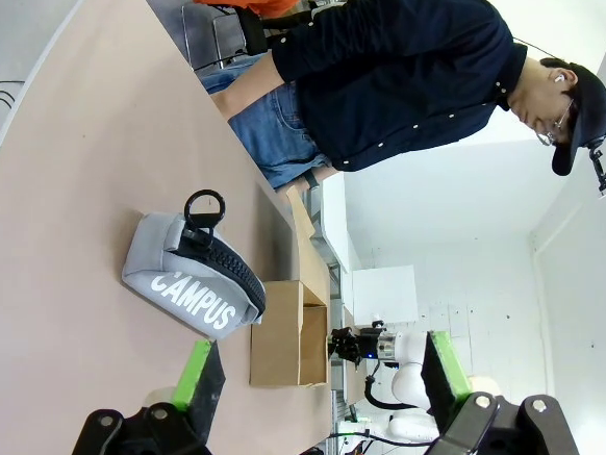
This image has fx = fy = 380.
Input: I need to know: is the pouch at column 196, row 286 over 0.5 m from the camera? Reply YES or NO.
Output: NO
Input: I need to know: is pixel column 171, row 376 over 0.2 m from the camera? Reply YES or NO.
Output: YES
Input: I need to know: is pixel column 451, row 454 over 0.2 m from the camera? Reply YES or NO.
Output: NO
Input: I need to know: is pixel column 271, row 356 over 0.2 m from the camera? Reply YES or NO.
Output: YES
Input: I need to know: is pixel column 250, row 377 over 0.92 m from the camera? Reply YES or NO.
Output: NO
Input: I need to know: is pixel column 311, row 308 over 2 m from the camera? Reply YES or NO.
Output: NO
